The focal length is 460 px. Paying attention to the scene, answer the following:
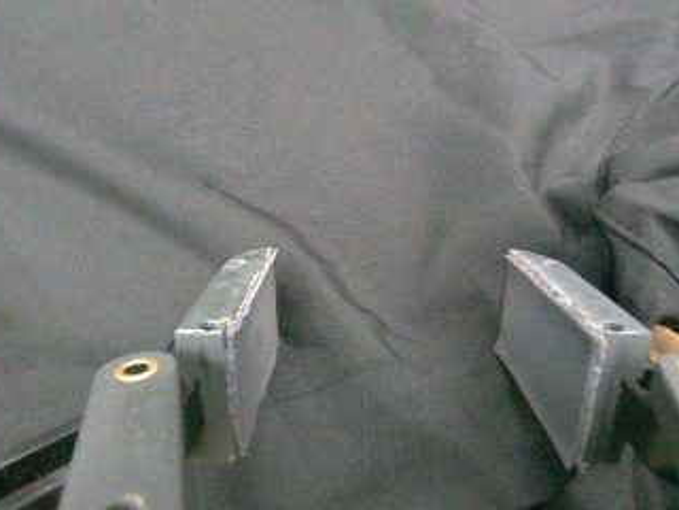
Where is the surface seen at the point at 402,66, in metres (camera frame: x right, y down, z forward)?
(0.024, -0.072, 0.176)

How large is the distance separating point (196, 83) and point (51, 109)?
0.162 feet

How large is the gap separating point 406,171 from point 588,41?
0.323ft

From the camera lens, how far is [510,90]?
16.5 cm

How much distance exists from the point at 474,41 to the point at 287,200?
9.8 centimetres

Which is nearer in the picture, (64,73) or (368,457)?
(368,457)

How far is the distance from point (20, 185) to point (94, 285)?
4.5 centimetres

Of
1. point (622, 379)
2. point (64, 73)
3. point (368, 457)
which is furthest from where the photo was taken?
point (64, 73)

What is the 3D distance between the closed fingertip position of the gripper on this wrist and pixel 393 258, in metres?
0.030

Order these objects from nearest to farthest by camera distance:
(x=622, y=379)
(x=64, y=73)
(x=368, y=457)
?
1. (x=622, y=379)
2. (x=368, y=457)
3. (x=64, y=73)

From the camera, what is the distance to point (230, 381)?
0.072 m

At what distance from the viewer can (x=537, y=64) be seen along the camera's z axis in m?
0.174

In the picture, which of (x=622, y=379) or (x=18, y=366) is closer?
(x=622, y=379)

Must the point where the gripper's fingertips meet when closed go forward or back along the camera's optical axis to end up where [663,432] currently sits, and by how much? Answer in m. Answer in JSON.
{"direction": "back", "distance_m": 0.054}

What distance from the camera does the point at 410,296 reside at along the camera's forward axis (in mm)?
137

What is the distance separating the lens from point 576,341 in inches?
2.91

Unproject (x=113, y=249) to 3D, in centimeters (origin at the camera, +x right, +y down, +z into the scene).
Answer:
(-6.8, -0.2, 14.1)

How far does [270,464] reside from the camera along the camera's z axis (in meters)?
0.105

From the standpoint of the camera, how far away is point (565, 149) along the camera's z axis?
0.519 ft

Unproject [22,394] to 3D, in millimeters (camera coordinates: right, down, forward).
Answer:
(-84, 37, 123)

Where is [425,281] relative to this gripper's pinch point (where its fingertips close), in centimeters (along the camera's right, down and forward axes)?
(1.4, 0.2, 2.6)

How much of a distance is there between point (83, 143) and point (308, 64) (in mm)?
84

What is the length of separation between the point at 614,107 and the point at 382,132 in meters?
0.086

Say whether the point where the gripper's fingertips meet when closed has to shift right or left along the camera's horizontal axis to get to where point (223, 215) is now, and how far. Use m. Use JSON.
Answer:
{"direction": "left", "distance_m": 0.048}

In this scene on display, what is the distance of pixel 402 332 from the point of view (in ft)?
0.437

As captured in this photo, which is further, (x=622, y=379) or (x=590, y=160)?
(x=590, y=160)

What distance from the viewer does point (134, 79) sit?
16.7cm
